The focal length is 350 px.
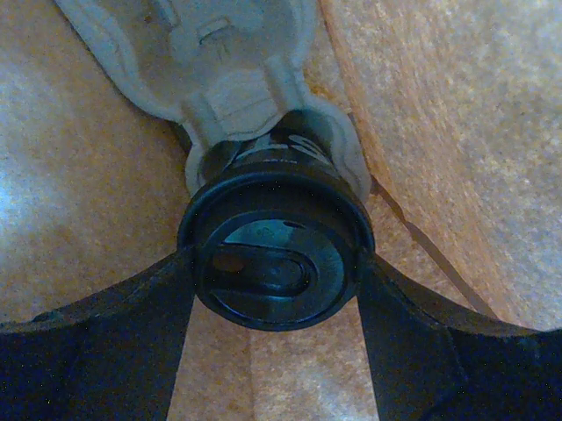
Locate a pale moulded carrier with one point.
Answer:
(219, 70)

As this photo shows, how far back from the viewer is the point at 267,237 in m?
0.13

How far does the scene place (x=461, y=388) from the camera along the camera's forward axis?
4.2cm

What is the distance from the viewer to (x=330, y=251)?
13.3 centimetres

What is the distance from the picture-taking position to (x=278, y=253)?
13.3 centimetres

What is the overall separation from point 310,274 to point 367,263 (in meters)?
0.03

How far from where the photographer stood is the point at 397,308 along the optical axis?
0.261ft

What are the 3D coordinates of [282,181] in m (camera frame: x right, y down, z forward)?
(-0.002, -0.010, 0.130)

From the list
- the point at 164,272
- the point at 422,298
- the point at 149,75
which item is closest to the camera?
the point at 422,298

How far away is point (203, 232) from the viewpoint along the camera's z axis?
128mm

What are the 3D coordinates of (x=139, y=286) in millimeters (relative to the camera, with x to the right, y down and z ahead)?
(-41, 21, 94)

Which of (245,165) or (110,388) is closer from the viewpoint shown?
(110,388)

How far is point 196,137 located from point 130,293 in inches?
6.02

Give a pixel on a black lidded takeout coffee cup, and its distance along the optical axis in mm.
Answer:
[276,263], 139 mm

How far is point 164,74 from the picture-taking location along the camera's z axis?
205 mm

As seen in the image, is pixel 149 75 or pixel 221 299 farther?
pixel 149 75

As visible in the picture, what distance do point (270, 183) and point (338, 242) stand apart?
0.03 meters

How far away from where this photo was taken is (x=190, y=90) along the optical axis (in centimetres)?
21.7
